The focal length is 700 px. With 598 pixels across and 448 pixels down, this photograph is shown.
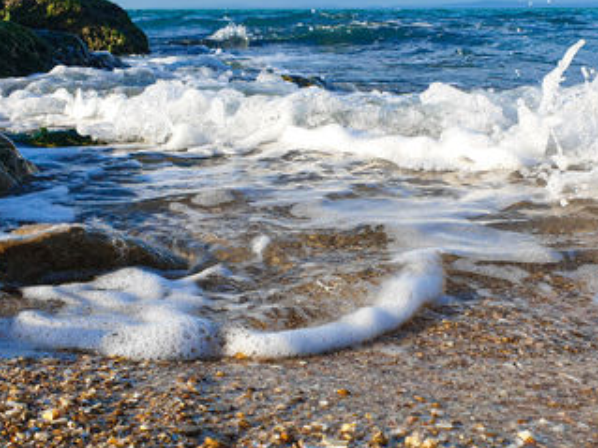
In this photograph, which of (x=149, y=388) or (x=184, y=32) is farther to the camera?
(x=184, y=32)

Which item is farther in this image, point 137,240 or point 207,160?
point 207,160

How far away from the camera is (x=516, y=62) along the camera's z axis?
13.1 meters

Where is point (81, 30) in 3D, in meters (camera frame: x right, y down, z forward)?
(-4.63, -4.17, 15.88)

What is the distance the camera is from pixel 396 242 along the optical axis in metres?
3.42

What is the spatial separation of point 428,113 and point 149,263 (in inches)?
165

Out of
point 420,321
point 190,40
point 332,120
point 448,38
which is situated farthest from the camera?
point 190,40

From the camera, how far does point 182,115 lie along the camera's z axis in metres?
7.31

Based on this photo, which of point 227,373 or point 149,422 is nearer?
point 149,422

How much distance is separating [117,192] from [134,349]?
8.54ft

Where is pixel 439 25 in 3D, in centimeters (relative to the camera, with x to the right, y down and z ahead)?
(501, -709, 2462)

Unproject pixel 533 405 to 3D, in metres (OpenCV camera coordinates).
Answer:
(0.61, 0.48, 1.79)

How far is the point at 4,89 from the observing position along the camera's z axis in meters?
9.38

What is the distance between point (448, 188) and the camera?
464 centimetres

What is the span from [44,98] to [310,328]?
7176mm

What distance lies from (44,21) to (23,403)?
1558 cm

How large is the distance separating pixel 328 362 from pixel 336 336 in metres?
0.18

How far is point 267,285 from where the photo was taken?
290 cm

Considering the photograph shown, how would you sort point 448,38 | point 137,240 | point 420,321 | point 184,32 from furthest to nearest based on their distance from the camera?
point 184,32, point 448,38, point 137,240, point 420,321

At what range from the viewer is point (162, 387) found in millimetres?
1984

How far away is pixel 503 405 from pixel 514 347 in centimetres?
47

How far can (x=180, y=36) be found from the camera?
2468 cm

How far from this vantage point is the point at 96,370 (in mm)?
2128
